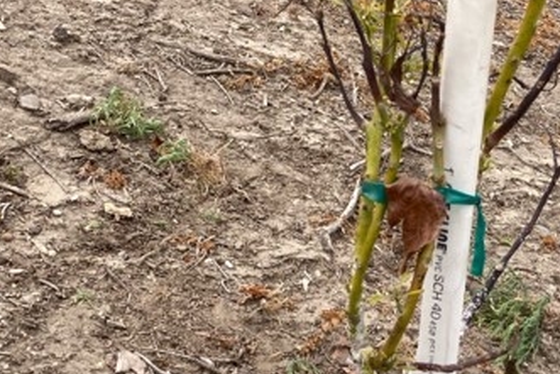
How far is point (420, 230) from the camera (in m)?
1.143
